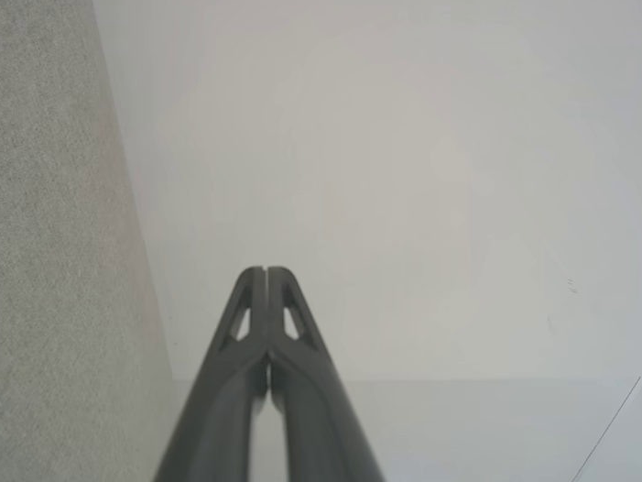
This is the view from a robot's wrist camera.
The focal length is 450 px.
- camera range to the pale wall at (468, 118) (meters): 0.55
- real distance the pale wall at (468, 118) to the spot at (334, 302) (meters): 0.34
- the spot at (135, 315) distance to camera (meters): 0.36
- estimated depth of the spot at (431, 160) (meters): 0.58
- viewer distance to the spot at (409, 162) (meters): 0.58
